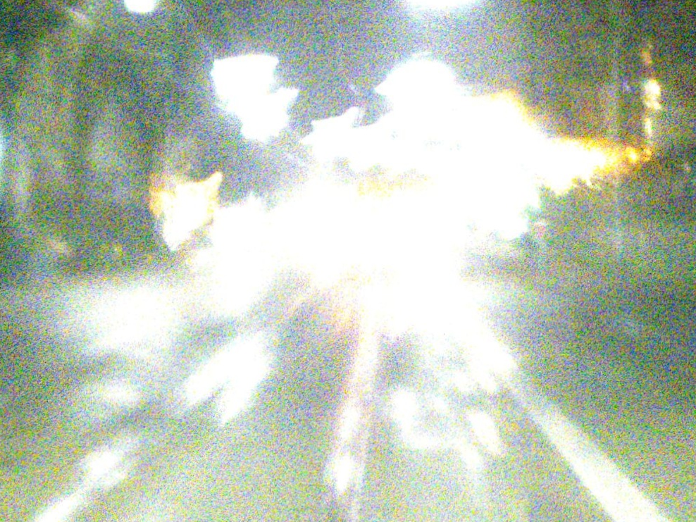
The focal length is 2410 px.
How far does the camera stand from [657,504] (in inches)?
513

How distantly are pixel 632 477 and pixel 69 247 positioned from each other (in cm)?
5288

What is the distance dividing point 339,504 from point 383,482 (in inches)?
52.3

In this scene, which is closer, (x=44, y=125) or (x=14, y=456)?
(x=14, y=456)

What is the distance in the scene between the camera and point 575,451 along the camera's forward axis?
53.1 feet

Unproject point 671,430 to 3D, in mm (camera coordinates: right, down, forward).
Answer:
(2389, 1238, 17755)

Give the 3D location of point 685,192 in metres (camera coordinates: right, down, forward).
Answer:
(7.67, -1.55, 54.80)

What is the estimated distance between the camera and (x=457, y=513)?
42.3 feet

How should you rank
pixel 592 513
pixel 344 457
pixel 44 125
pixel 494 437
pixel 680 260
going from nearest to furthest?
pixel 592 513, pixel 344 457, pixel 494 437, pixel 680 260, pixel 44 125

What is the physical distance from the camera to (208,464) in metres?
15.1

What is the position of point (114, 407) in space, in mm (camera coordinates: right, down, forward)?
(-1872, 1166, 19451)

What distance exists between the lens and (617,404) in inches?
813

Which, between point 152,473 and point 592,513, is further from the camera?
point 152,473

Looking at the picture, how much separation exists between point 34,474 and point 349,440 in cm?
321

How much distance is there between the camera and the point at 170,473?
14.9 meters

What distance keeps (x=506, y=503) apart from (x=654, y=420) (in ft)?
19.4

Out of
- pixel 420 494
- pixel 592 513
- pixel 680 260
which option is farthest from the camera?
pixel 680 260

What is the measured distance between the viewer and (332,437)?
17.2m

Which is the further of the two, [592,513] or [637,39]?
[637,39]

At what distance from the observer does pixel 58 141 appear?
221 feet

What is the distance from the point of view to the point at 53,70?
67.1 m

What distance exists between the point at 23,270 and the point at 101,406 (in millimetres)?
41914

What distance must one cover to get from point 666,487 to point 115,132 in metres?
63.2
